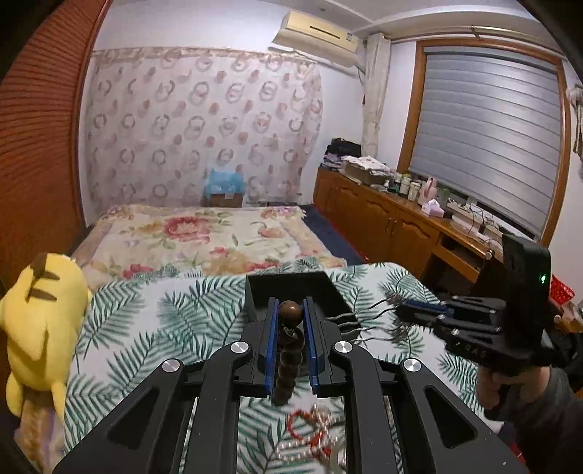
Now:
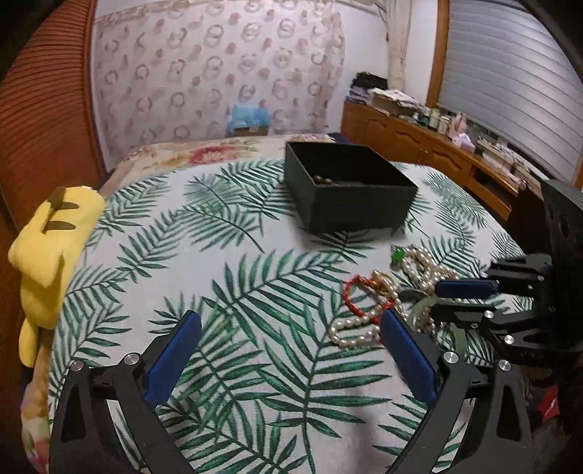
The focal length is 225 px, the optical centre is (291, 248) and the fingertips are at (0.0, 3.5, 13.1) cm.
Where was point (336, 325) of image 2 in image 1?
[280, 446]
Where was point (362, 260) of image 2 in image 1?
[305, 394]
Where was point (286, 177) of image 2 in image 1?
[246, 304]
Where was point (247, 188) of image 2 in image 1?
[212, 315]
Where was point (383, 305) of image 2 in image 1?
[316, 434]
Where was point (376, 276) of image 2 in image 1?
[314, 410]
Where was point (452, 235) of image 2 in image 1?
[399, 350]
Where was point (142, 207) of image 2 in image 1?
[121, 322]
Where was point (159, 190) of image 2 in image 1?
[135, 304]
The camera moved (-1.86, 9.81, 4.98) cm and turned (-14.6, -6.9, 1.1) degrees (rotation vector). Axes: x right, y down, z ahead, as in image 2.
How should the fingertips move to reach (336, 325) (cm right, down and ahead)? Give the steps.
Same point in image 1: (280, 446)
Lens distortion: too large to triangulate
Estimated depth ≈ 15.8 cm
Right of the camera ≈ 3.4 cm
Down from the camera ≈ 5.7 cm
From the fingertips = (right, down, depth) − fingertips = (3.4, 5.7, 15.8) − (0.0, 3.5, 13.1) = (3.4, 2.2, 2.7) cm
Would closing now pinch that exact spot? no
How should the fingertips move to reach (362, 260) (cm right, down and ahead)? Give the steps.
Same point in image 1: (305, 394)
Lens distortion: too large to triangulate
Estimated depth ≈ 20.9 cm
Right of the camera ≈ 6.9 cm
Down from the camera ≈ 1.2 cm
From the fingertips = (right, down, depth) − fingertips = (6.9, 1.2, 20.9) − (0.0, 3.5, 13.1) = (6.9, -2.3, 7.8) cm
Would closing now pinch that exact spot? no
